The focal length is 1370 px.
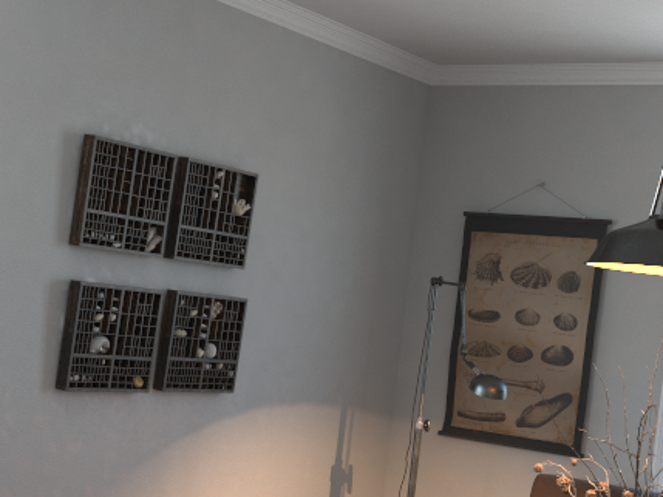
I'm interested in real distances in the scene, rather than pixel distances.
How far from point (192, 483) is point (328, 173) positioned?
1.63 m

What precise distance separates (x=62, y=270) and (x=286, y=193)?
142cm

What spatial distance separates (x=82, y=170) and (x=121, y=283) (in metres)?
0.51

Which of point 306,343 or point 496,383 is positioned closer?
point 496,383

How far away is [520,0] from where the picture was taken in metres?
5.55

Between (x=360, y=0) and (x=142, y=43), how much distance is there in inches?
39.3

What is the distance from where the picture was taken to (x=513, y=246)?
677 centimetres

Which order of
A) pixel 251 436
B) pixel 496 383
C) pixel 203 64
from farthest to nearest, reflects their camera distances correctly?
pixel 251 436
pixel 203 64
pixel 496 383

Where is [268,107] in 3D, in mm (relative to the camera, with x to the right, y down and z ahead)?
(-279, -614, 6068)

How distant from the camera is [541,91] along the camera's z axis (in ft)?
22.4

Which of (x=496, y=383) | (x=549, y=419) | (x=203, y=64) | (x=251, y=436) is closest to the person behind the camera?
(x=496, y=383)

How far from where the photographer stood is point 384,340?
6991 mm

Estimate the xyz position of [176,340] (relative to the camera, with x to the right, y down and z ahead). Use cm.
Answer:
(-63, 38, 557)

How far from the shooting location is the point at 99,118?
522cm

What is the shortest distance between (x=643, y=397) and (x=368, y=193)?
164cm

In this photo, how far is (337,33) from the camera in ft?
21.0

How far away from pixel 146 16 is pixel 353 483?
2.67 metres

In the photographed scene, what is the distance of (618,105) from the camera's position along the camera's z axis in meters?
6.59

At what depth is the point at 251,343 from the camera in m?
6.08

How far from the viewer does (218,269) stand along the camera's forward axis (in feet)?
19.2

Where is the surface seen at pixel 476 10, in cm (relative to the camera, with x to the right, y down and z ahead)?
(60, -98, 579)

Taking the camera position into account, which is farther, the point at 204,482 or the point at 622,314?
the point at 622,314

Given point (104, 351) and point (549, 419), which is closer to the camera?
point (104, 351)
